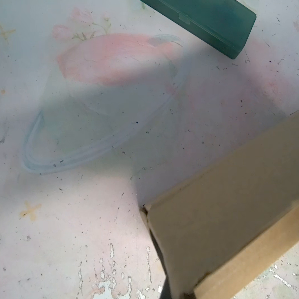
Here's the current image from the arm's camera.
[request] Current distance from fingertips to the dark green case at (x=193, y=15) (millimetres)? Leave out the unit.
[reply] 332
